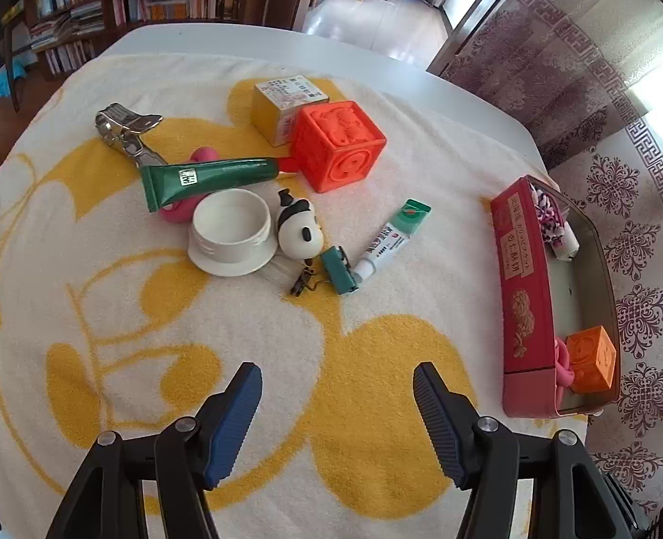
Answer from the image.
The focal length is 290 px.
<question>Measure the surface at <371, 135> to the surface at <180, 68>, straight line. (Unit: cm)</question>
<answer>26.5 cm</answer>
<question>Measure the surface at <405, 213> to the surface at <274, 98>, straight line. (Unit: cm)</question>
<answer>14.7 cm</answer>
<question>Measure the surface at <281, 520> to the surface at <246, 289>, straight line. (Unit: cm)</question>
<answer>16.1 cm</answer>
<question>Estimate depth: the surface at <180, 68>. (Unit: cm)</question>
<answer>25.7 cm</answer>
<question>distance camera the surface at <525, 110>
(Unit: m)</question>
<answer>0.404 m</answer>
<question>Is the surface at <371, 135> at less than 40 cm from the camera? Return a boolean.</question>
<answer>true</answer>
